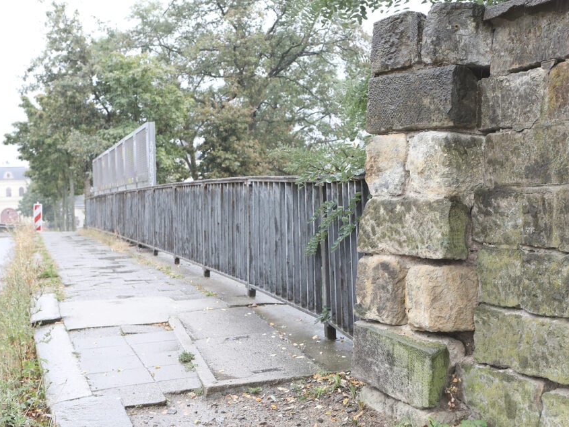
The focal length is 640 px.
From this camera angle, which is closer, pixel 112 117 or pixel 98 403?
pixel 98 403

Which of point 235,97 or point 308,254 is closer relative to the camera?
point 308,254

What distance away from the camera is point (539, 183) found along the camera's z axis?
112 inches

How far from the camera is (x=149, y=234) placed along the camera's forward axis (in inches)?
530

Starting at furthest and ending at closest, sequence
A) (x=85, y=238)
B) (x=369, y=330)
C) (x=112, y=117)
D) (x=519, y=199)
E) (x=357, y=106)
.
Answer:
(x=112, y=117)
(x=85, y=238)
(x=357, y=106)
(x=369, y=330)
(x=519, y=199)

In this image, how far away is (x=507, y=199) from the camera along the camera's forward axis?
9.81ft

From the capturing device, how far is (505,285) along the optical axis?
2999mm

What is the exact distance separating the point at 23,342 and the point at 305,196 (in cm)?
260

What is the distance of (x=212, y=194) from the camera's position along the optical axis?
29.0 feet

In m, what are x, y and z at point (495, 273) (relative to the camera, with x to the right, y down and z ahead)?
(1.01, 0.28, 3.05)

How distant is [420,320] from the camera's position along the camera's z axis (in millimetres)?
3288

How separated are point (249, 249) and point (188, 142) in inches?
1140

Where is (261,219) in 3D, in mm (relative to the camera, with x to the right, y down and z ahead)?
(-242, 68, 6785)

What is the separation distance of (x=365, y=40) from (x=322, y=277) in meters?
29.1

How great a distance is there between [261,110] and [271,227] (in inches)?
1218

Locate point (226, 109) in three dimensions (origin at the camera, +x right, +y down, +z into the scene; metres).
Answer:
(-2.98, -5.36, 33.10)

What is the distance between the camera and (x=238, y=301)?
23.8 ft

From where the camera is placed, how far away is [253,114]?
36.5m

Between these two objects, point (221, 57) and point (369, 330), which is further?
point (221, 57)

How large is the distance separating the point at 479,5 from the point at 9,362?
3.79 metres

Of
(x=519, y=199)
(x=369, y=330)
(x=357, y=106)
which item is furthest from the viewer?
(x=357, y=106)

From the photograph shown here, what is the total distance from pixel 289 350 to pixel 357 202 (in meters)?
1.47

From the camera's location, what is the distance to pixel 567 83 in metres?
2.71
